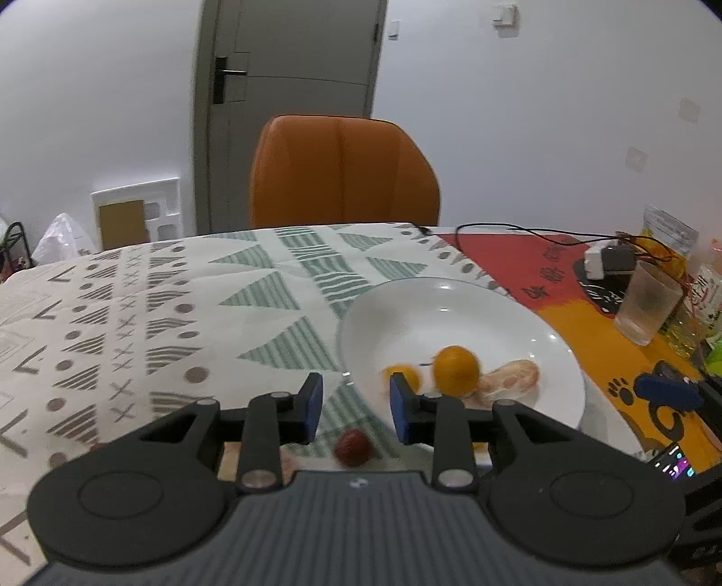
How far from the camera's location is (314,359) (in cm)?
27.0

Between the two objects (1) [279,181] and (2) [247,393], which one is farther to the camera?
(1) [279,181]

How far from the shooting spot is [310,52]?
1277 mm

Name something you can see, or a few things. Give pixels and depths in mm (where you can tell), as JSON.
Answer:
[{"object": "large orange", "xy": [455, 368], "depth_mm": 237}, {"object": "dark red fruit", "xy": [352, 446], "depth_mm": 189}, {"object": "white plate", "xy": [555, 361], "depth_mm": 262}, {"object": "blurred small orange", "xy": [414, 378]}, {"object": "patterned tablecloth", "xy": [135, 323], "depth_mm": 267}, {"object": "frosted glass", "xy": [648, 304]}]

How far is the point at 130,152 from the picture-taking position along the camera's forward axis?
3.871ft

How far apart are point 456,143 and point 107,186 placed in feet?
5.129

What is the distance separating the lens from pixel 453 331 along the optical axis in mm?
314

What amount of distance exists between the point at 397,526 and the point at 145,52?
1738mm

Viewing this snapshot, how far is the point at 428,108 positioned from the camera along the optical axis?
3.924ft

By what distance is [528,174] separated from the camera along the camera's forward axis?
858mm

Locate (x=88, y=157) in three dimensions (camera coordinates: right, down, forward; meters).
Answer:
(-1.260, -0.671, 1.080)

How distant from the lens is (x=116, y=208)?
123.8 cm

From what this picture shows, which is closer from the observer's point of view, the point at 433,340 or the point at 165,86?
the point at 433,340

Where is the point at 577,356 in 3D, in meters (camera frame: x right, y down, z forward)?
(0.252, 0.064, 0.324)

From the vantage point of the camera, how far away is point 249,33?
110.7cm

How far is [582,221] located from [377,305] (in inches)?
29.74

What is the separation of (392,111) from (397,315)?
1.451 m

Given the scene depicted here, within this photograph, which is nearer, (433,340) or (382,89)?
(433,340)
